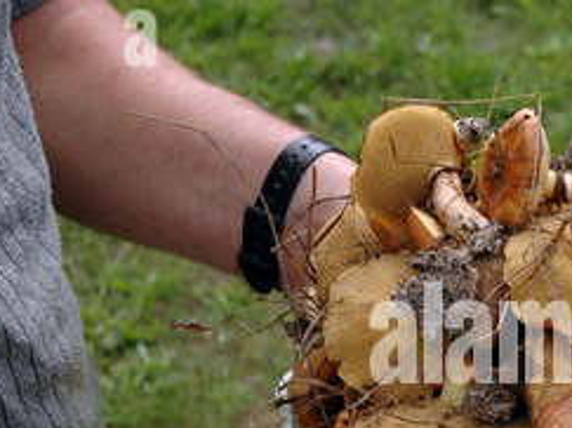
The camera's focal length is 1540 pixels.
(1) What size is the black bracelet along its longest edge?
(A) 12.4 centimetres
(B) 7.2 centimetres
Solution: (B)
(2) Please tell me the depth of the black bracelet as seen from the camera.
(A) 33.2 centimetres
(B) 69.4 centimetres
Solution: (B)
